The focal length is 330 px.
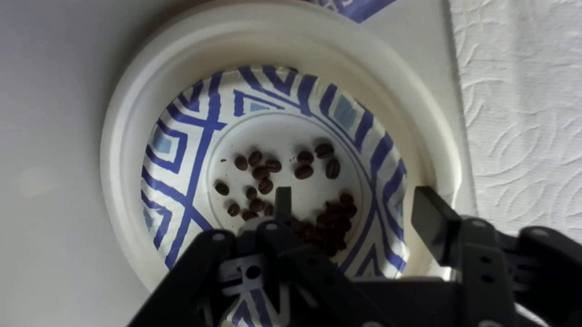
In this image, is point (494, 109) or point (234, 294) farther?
point (494, 109)

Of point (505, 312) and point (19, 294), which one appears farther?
point (19, 294)

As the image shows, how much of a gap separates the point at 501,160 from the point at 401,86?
6.2 cm

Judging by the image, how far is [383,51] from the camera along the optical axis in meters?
0.164

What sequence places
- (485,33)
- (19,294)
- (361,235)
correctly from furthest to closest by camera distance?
(19,294) > (361,235) > (485,33)

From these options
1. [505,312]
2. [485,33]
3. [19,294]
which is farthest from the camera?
[19,294]

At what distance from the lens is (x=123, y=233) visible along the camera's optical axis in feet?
0.761

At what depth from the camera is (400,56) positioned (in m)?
0.167

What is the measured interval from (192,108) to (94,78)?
9.1 centimetres

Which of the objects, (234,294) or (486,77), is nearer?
(234,294)

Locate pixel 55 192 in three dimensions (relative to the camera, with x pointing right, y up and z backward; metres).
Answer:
(-0.189, -0.021, -0.265)

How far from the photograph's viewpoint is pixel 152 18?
200mm

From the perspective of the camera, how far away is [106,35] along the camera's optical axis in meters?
0.212

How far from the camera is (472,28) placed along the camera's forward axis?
155 mm

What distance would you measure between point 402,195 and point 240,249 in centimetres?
9.6

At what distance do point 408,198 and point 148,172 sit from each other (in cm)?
15.6

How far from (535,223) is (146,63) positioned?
22.4cm

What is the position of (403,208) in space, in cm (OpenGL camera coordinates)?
(6.0, -2.3, -18.0)

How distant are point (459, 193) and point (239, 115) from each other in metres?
0.125

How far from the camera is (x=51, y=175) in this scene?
261 millimetres

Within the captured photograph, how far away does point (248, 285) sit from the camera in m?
0.117

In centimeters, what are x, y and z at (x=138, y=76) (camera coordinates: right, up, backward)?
(-8.8, 5.1, -19.1)

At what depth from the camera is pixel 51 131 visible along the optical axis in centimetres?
24.9
